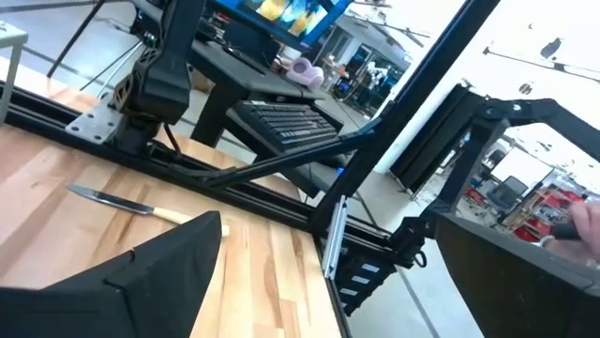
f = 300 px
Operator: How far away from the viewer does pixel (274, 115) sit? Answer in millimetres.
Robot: 768
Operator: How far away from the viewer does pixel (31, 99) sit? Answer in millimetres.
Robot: 447
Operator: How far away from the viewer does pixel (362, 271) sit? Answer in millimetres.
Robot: 674
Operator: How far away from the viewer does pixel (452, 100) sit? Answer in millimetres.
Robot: 3997
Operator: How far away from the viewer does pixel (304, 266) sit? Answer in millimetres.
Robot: 512
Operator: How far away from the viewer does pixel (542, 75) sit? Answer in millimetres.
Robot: 3695
